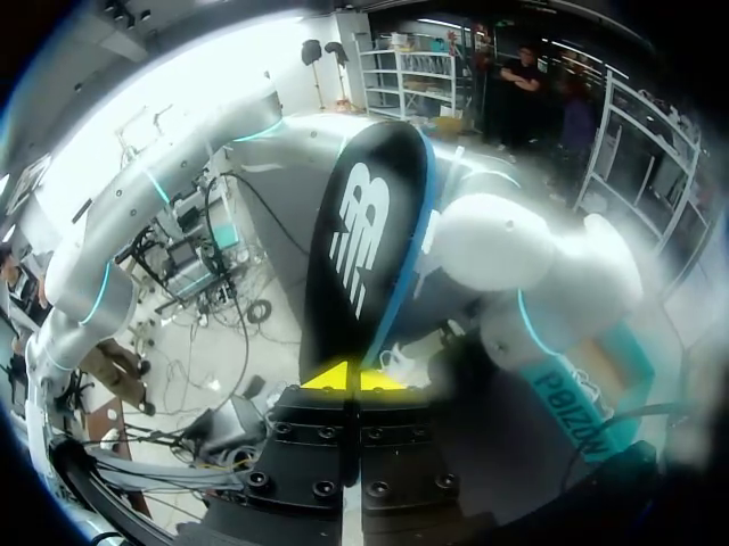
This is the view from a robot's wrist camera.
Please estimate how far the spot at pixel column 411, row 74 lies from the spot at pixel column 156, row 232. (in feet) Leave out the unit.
14
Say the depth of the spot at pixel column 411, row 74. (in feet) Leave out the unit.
9
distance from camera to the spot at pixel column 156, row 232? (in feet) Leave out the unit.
5
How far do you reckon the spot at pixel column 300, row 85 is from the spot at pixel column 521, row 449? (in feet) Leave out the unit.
17
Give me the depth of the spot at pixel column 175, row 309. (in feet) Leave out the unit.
6
